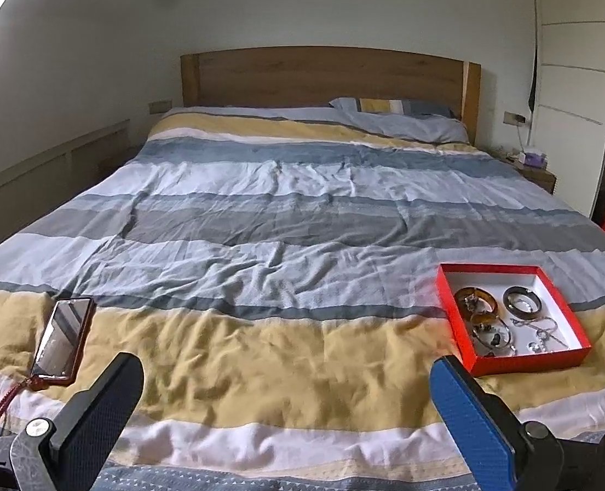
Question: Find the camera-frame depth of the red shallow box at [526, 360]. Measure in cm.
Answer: ~33.5 centimetres

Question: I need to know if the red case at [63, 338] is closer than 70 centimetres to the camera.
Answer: yep

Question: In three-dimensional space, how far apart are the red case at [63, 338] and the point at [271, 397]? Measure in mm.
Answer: ~317 millimetres

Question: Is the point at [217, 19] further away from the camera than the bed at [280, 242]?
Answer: yep

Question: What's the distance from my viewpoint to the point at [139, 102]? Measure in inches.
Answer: ~76.9 inches

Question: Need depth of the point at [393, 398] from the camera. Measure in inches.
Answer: ~12.4 inches

